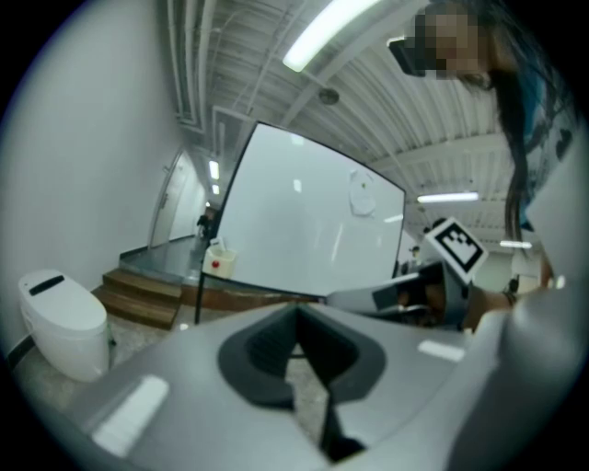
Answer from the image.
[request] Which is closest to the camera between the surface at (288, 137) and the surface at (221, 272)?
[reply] The surface at (221, 272)
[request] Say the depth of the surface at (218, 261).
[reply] 0.521 meters
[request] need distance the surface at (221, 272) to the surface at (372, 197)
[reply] 0.957 meters
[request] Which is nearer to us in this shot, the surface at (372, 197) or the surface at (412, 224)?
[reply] The surface at (372, 197)
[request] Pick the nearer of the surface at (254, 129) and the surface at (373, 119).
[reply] The surface at (254, 129)
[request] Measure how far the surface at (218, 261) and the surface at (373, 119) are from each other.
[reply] 2.279 meters
